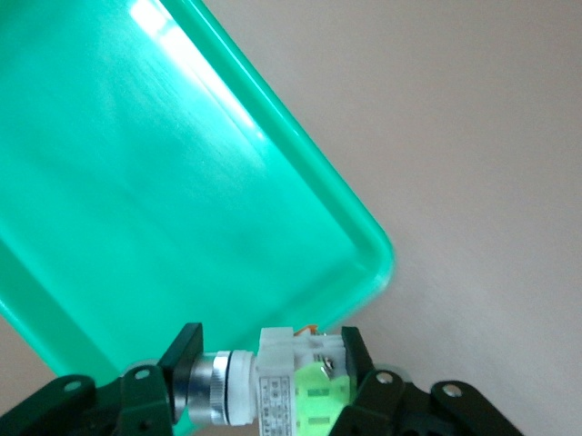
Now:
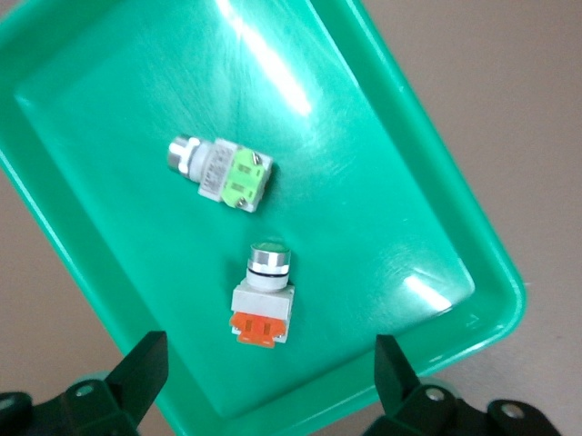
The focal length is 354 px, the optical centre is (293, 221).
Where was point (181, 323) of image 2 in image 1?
[104, 326]
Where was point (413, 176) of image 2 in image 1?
[290, 161]
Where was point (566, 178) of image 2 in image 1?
[421, 146]
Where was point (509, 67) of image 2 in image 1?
[356, 57]
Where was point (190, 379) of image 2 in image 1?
hidden
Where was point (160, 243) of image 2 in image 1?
[73, 254]
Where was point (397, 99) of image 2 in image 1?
[258, 95]
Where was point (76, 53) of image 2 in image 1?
out of view
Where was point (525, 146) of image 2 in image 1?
[381, 123]
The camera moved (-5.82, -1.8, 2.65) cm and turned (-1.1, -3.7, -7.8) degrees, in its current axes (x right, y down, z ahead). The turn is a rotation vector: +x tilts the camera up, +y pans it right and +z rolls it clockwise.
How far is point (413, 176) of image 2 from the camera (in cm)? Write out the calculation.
Match in image 1: (290, 161)
Lens distortion: small
Corrected for the turn = (290, 161) rotated by (1.1, 3.7, 7.8) degrees = (322, 156)
Shift in x = 322 - 413 = -91 px
Pixels from centre = 322 - 293 = 29 px
Depth = (focal length * move right - pixels from centre * move ahead) / shift = (354 * (-5.82) - 29 * 2.65) / (-91) = (-2060.28 - 76.85) / (-91) = -2137.13 / (-91) = 23.5 cm
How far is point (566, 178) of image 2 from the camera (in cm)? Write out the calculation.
Match in image 1: (421, 146)
Lens distortion: small
Corrected for the turn = (421, 146) rotated by (1.1, 3.7, 7.8) degrees = (458, 157)
Shift in x = 458 - 566 = -108 px
Pixels from centre = 458 - 293 = 165 px
Depth = (focal length * move right - pixels from centre * move ahead) / shift = (354 * (-5.82) - 165 * 2.65) / (-108) = (-2060.28 - 437.25) / (-108) = -2497.53 / (-108) = 23.1 cm
